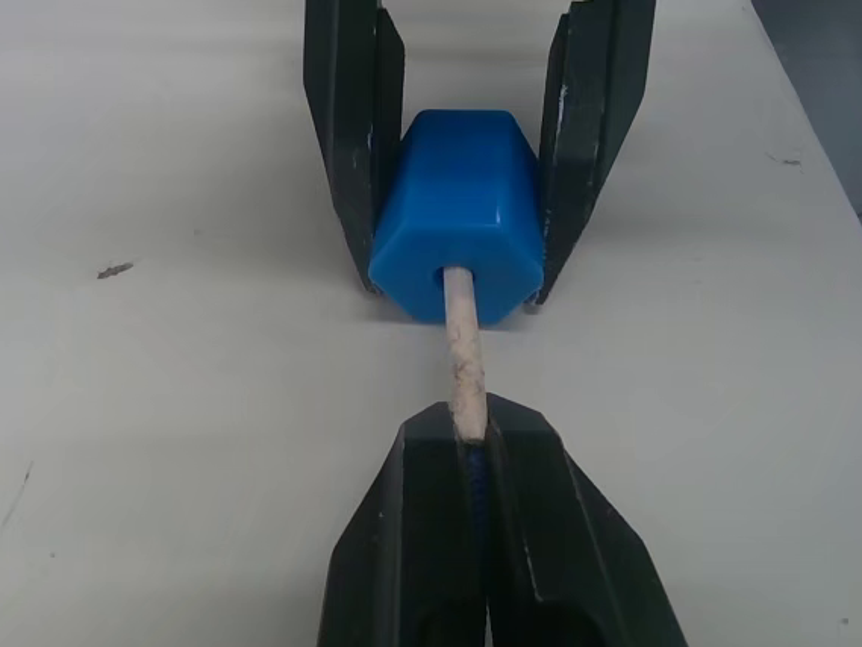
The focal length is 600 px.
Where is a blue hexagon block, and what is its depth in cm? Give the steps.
Pixel: (461, 208)
Edge pixels: (382, 217), (537, 217)
Span in the image = 537 - 382 = 155 px
True span ≈ 2.8 cm
Depth = focal length · true span / span in the image = 600 · 2.8 / 155 = 10.8 cm
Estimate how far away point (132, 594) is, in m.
0.096
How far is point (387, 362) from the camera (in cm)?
11.8
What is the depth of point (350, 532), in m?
0.069
